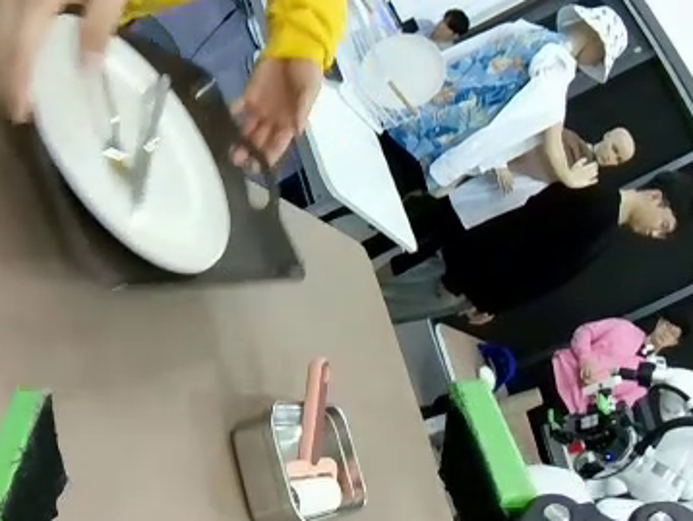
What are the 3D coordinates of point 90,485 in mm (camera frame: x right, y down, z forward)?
(-183, 168, 475)

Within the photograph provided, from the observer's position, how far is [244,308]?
812 millimetres

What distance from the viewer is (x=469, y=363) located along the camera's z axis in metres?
2.324

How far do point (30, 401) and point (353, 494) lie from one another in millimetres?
693

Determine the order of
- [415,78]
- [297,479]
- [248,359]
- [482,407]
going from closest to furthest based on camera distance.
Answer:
[482,407], [297,479], [248,359], [415,78]

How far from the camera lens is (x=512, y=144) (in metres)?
1.929

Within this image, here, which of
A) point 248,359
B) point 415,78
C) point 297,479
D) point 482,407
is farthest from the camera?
point 415,78

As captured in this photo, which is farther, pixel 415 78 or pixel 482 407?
pixel 415 78

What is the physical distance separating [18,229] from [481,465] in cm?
48.3

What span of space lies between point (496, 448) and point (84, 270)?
20.06 inches

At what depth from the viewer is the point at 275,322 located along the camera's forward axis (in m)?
0.876

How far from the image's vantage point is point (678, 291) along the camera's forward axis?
3888 mm

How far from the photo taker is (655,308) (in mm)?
3921

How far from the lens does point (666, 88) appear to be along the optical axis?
13.470 ft

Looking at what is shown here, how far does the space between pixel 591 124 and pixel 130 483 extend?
4.287 meters

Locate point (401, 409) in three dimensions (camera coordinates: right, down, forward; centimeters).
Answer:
(9.8, 25.4, 118.5)

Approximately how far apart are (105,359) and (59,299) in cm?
6.4

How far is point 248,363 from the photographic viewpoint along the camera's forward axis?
0.766 meters

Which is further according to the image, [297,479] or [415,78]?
[415,78]

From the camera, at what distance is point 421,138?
7.424ft

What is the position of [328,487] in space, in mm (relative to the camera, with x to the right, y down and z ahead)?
(-15, 242, 728)

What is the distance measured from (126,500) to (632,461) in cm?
96.9

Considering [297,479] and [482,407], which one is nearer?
[482,407]
